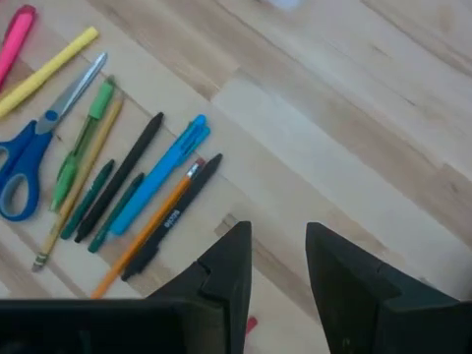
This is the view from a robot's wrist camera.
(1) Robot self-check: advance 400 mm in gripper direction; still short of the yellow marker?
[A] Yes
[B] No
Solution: B
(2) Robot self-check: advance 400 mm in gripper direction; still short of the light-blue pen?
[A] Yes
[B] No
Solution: B
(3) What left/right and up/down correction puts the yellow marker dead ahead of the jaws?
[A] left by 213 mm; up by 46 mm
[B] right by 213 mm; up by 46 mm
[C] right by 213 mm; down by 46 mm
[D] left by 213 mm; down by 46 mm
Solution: A
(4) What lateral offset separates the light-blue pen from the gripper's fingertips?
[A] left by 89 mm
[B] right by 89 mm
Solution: A
